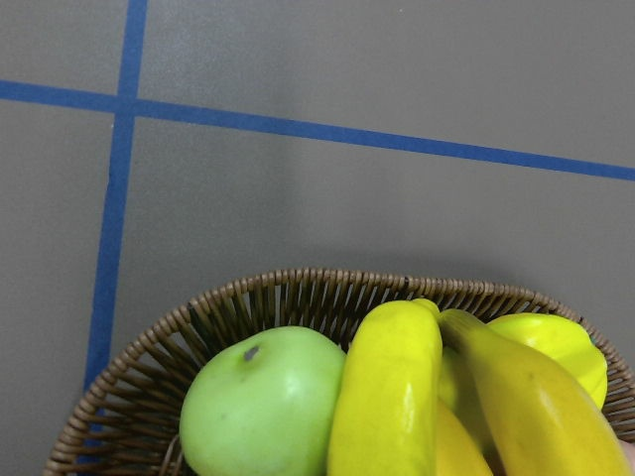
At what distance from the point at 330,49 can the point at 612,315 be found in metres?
0.260

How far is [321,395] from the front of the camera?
0.171 metres

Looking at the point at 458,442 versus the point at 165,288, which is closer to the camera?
the point at 458,442

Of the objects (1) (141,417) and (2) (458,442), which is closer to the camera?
(2) (458,442)

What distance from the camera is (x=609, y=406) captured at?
0.249m

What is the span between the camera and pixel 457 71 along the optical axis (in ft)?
1.018

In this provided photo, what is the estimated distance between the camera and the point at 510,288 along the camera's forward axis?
234mm

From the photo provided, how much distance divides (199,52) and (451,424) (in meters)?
0.230

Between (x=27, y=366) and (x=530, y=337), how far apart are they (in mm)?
225

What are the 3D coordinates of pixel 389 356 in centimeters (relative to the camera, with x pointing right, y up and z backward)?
(2.4, -4.0, -15.4)

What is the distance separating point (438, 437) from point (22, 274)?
7.80 inches

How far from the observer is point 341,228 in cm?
26.7

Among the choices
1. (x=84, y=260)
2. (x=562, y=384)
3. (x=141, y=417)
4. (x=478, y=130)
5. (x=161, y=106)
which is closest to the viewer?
(x=562, y=384)

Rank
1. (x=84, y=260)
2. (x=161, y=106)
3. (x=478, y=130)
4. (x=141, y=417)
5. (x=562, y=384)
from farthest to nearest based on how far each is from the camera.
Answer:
(x=478, y=130), (x=161, y=106), (x=84, y=260), (x=141, y=417), (x=562, y=384)

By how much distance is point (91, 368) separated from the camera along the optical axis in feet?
0.717

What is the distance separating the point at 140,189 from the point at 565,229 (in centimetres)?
27.3

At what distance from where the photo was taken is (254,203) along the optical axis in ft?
0.838

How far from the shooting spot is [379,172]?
281mm

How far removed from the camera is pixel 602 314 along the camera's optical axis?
310mm

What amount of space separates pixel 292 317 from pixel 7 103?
0.178m

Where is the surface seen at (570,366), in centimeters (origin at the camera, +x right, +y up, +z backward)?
(10.3, -5.3, -18.6)

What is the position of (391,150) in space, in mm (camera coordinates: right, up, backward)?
(46, 54, -286)

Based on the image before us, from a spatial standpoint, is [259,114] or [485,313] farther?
[259,114]
